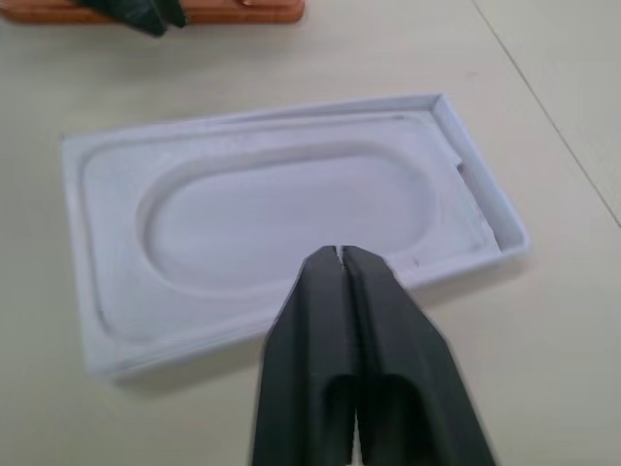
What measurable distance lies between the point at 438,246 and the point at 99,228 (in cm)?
14.2

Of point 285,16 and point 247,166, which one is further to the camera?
point 285,16

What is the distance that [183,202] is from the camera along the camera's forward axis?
0.518 ft

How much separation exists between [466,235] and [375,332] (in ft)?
0.445

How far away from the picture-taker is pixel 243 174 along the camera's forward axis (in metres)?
0.170

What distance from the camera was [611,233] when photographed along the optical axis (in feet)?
0.691

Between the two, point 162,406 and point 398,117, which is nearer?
point 162,406

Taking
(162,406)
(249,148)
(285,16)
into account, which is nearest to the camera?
(162,406)

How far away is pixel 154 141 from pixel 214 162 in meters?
0.027

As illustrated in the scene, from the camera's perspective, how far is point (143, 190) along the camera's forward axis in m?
0.152

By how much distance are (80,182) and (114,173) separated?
0.013 m

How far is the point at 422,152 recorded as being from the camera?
195 millimetres

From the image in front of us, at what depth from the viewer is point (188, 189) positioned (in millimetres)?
161

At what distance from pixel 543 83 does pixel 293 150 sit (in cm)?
20.2

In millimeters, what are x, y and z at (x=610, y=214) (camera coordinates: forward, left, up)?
(218, -176, 11)

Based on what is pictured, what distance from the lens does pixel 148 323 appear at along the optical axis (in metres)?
0.130

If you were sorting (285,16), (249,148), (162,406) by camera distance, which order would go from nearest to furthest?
1. (162,406)
2. (249,148)
3. (285,16)

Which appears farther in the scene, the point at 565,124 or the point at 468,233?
the point at 565,124

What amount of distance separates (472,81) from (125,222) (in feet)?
0.745

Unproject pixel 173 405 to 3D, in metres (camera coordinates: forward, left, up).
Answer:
(0.130, 0.045, -0.059)

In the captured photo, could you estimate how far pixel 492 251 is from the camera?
0.588ft

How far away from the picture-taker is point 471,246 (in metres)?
0.179

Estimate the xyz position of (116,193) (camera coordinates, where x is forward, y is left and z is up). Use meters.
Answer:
(0.151, 0.075, 0.015)
